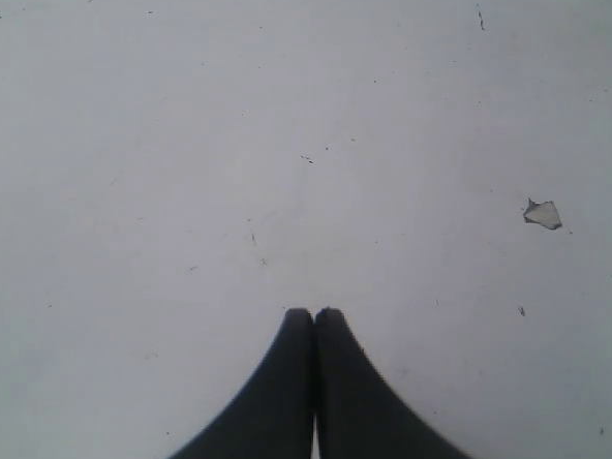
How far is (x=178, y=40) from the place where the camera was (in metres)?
0.36

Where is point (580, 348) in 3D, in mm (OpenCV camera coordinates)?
(124, 54, 235)

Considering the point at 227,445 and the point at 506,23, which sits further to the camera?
the point at 506,23

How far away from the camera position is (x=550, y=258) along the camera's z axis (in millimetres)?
265

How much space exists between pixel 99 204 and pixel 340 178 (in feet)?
0.43

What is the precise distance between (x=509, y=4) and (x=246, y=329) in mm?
363

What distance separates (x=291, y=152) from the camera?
301mm

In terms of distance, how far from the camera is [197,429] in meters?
0.20

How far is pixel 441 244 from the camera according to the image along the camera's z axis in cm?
26.6

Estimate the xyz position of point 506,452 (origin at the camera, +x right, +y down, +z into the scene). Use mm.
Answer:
(79, 88, 206)

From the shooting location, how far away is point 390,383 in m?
0.22

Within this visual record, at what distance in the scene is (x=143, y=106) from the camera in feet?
1.04

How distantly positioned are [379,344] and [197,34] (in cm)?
26.4

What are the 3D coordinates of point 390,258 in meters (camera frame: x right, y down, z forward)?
(0.043, 0.015, 0.258)

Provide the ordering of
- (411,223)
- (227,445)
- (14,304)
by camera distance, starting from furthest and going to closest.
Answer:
(411,223) > (14,304) > (227,445)

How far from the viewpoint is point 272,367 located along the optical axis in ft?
0.29

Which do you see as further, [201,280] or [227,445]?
[201,280]

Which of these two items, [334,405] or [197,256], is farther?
[197,256]

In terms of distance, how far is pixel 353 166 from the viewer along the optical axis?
297 mm

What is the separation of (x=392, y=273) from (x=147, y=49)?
0.24 m

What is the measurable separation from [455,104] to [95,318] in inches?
10.00

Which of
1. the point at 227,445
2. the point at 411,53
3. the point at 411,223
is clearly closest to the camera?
the point at 227,445

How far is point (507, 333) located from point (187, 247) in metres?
0.16
